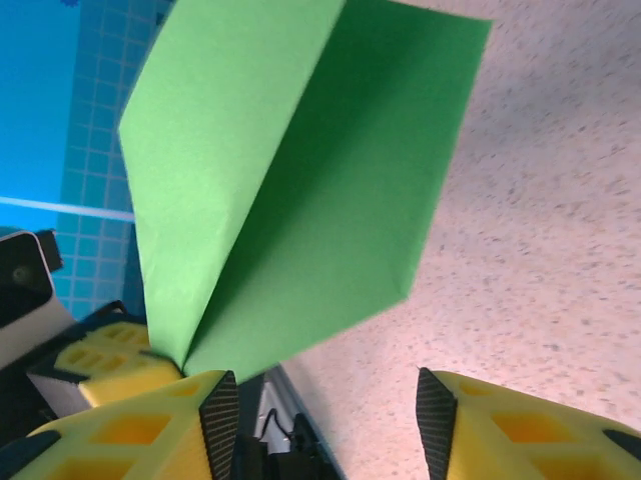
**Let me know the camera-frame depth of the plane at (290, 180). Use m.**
0.14

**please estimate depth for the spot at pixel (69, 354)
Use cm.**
18

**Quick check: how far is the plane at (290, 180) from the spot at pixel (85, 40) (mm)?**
678

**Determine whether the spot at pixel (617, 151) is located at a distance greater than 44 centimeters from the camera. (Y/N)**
N.

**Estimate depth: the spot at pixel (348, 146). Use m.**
0.13

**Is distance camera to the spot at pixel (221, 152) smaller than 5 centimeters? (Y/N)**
N.

